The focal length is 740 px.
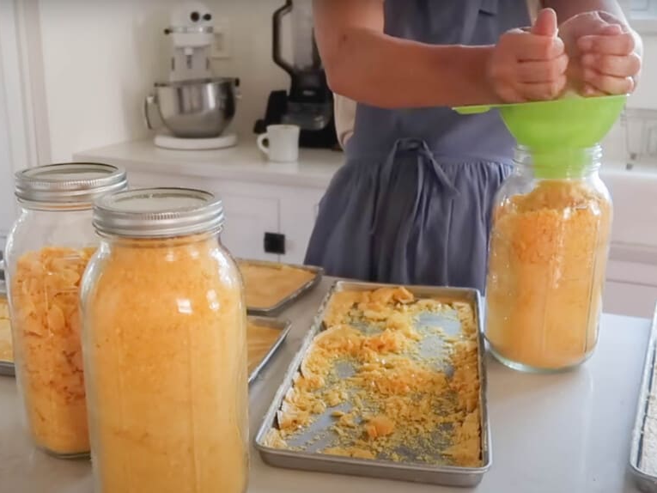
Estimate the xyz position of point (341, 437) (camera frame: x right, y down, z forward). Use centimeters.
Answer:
(1, 14, 55)

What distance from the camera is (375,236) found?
1009mm

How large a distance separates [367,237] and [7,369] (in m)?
0.50

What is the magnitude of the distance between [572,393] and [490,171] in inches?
17.0

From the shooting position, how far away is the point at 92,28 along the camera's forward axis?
1844 millimetres

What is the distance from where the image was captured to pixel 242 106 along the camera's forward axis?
2.20 metres

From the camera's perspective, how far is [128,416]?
0.44 meters

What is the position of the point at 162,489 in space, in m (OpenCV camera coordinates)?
(-0.10, 0.15, 0.45)

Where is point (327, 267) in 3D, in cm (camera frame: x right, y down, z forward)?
(0, 3, 104)

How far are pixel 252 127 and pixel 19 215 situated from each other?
5.48ft

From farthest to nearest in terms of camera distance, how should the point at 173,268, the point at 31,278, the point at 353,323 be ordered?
the point at 353,323 → the point at 31,278 → the point at 173,268

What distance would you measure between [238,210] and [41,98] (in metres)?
0.52

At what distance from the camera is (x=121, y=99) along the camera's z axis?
1990 mm

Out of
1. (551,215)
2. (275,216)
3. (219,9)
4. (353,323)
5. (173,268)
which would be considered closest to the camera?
(173,268)

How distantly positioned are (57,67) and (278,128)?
20.9 inches

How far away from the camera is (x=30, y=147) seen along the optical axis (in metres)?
1.76

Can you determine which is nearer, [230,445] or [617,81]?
[230,445]

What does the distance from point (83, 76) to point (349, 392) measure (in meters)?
1.47

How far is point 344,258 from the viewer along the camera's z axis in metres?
1.02

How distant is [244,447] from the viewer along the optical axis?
480 mm

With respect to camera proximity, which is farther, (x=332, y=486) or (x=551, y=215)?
(x=551, y=215)

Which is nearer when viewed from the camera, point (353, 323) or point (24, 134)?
point (353, 323)

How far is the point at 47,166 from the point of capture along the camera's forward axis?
1.84 ft
